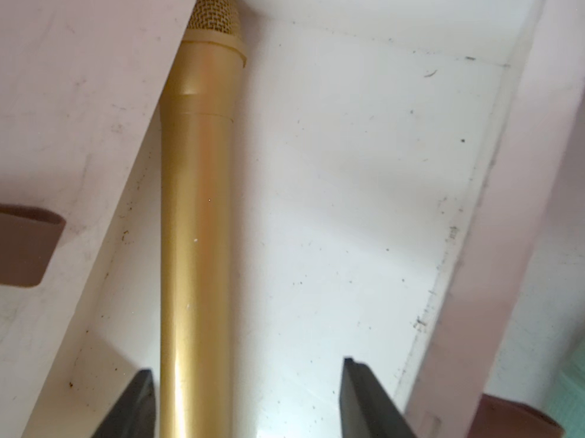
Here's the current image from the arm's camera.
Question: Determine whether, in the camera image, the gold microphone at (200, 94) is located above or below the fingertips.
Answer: above

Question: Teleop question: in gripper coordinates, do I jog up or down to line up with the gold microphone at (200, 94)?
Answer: up

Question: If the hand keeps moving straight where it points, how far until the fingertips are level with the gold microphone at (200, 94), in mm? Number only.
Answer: 113

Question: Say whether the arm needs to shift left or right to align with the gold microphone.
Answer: left

